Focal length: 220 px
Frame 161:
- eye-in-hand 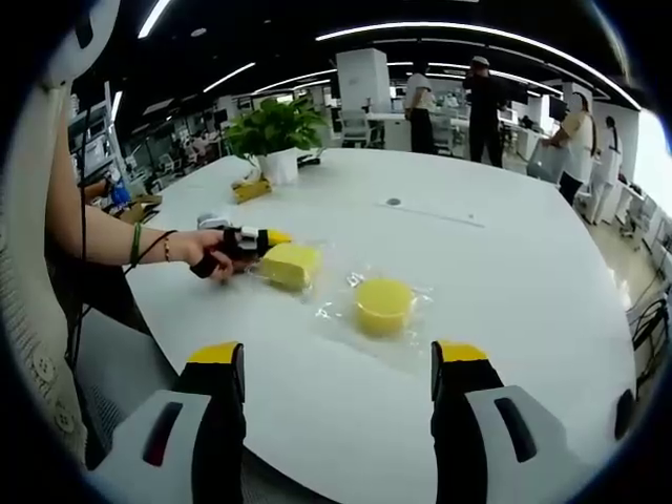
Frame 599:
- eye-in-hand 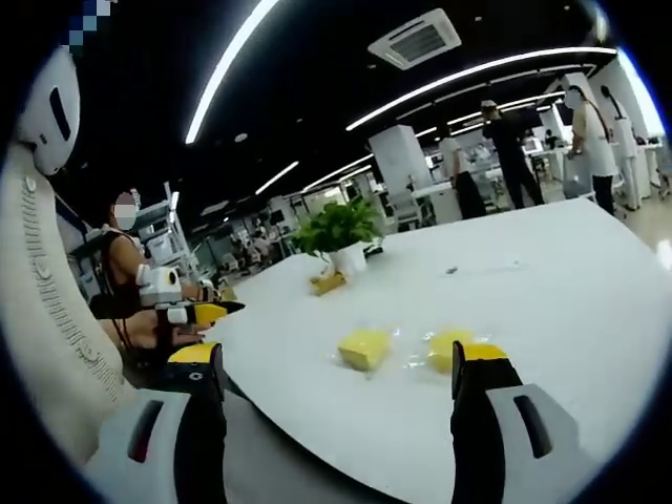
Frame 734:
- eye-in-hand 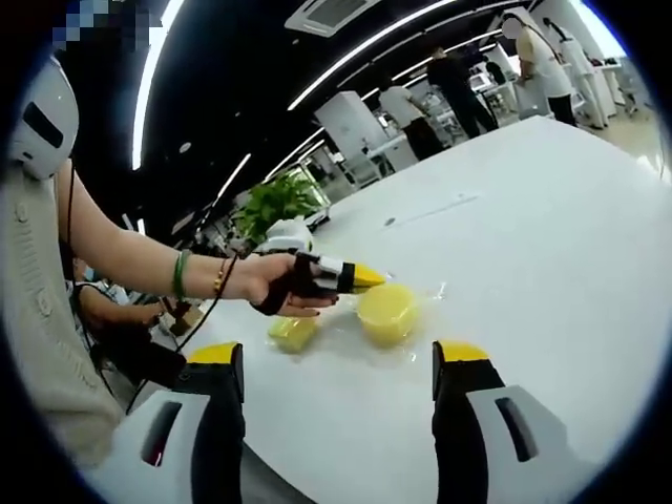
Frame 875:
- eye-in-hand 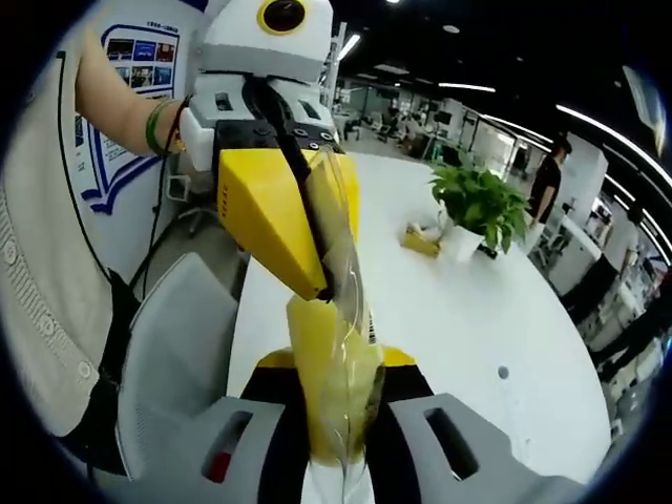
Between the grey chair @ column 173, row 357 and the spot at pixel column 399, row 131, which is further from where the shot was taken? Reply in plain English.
The farther one is the spot at pixel column 399, row 131.
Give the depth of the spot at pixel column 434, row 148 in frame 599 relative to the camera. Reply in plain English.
Its depth is about 534.7 centimetres.
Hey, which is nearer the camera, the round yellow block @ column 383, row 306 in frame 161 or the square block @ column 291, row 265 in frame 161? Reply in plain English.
The round yellow block is closer.
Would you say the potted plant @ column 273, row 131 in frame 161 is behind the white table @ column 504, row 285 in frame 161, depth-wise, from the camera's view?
Yes.
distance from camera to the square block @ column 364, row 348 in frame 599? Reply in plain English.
Around 39.7 centimetres.
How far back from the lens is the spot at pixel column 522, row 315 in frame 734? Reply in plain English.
Maybe 16.6 centimetres.
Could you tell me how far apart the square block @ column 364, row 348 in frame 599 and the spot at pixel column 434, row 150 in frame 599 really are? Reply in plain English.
Best guess: 635.2 centimetres.
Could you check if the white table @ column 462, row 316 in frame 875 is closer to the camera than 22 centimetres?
No.
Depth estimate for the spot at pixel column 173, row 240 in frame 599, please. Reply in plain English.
201.1 centimetres from the camera.
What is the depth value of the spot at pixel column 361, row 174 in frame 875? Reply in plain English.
Approximately 123.1 centimetres.
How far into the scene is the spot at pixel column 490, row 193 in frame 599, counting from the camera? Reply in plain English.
I'd say 256.5 centimetres.
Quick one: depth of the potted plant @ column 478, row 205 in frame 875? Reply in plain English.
It's about 52.1 centimetres away.
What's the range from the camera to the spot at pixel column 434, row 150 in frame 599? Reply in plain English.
Its depth is about 536.9 centimetres.
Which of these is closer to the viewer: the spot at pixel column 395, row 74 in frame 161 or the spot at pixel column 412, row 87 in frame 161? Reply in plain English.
The spot at pixel column 412, row 87 in frame 161 is nearer.
